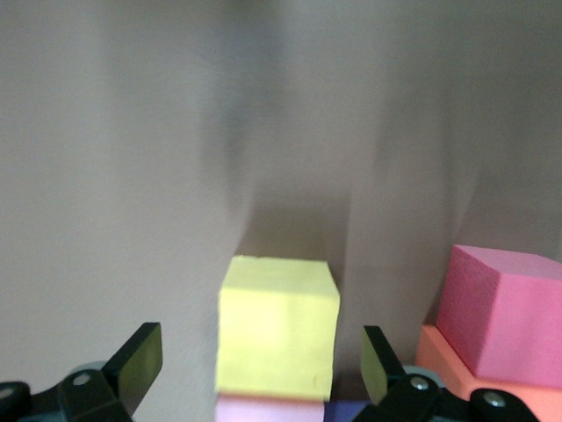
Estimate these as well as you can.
Input: Is the yellow block near (x=277, y=303) too wide to fit in the gripper, which opens to 14 centimeters? Return a boolean.
Output: False
Input: Which way, up or down in the image, would the pink block near (x=233, y=408) have to slide to end up at the yellow block near (x=277, y=303)?
Output: Up.
Input: I need the yellow block near (x=277, y=303) at the orange block near (x=435, y=356). Do I move it left or right in the picture?
Output: Right.
Input: To end up at the pink block near (x=233, y=408), should the orange block near (x=435, y=356) be nudged left or right?
Output: Left.
